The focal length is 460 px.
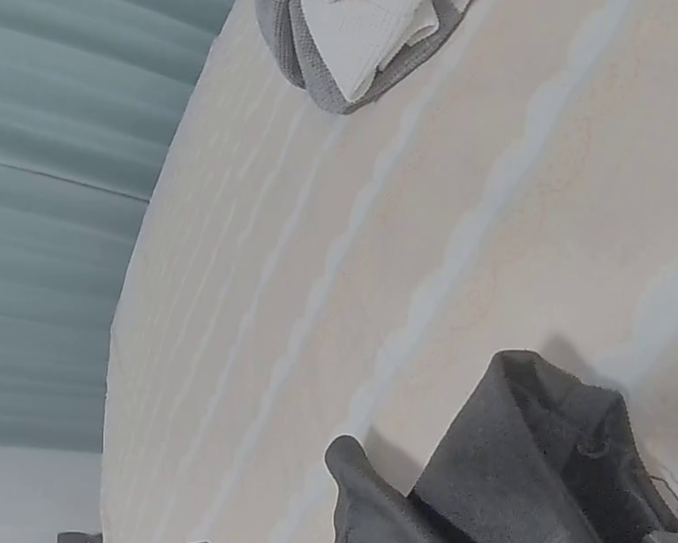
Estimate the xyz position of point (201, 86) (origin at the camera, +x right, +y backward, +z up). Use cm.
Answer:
(-30.2, -96.2, 39.7)

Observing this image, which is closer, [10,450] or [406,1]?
[406,1]

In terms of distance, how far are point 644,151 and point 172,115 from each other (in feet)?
5.11

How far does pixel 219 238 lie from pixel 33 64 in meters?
1.27

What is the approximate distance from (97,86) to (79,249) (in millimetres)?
624

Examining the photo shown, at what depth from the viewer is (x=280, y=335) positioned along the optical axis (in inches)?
11.25

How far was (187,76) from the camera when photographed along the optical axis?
138.9 centimetres

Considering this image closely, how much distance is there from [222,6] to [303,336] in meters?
1.36

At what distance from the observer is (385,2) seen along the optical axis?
7.96 inches

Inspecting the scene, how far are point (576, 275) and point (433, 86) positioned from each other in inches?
5.03

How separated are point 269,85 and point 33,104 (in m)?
1.28

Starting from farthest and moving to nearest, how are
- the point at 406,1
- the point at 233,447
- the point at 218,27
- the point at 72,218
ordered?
the point at 72,218, the point at 218,27, the point at 233,447, the point at 406,1

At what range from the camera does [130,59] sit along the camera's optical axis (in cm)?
131.2

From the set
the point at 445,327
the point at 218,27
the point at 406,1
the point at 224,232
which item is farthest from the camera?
the point at 218,27

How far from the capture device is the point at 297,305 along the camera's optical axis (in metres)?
0.28

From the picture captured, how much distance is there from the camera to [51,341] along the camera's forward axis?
1.87 meters

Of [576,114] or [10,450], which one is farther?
[10,450]

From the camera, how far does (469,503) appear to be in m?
0.12

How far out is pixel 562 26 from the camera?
0.491 ft

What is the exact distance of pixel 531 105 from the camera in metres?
0.15

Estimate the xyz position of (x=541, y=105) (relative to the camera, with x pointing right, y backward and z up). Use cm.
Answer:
(7.1, -15.1, 6.1)

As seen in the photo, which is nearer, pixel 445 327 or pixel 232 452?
pixel 445 327

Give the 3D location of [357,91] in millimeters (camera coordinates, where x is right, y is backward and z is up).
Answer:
(8, -241, 97)
